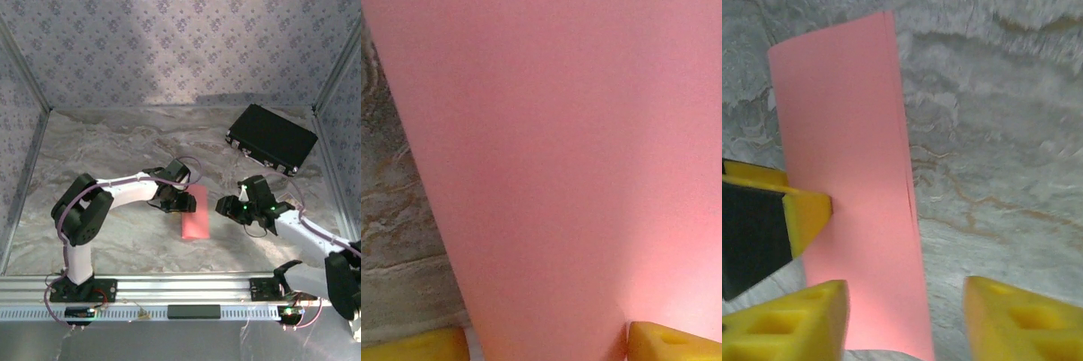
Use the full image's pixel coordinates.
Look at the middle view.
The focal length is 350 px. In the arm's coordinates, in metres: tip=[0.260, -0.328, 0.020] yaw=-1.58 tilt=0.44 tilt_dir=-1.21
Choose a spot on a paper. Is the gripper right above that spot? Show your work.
Paper: at (560, 174)
Spot straight below the gripper: (542, 342)
Error right in the picture: about 0.005 m
Error up in the picture: about 0.045 m
Picture right, in the arm's axes = (cos(yaw), sin(yaw)) = (cos(-1.58), sin(-1.58)) = (-0.009, -1.000)
Picture up, in the arm's axes = (-sin(yaw), cos(yaw)) = (1.000, -0.009)
Move = error right * picture right + error up * picture up = 0.005 * (-0.009, -1.000) + 0.045 * (1.000, -0.009) = (0.045, -0.005) m
Goal = tip + move = (0.260, -0.328) + (0.045, -0.005) = (0.305, -0.333) m
Distance to move = sqrt(0.045^2 + (-0.005)^2) = 0.045 m
Lined up (within 0.02 m)? 0.045 >= 0.02, so no
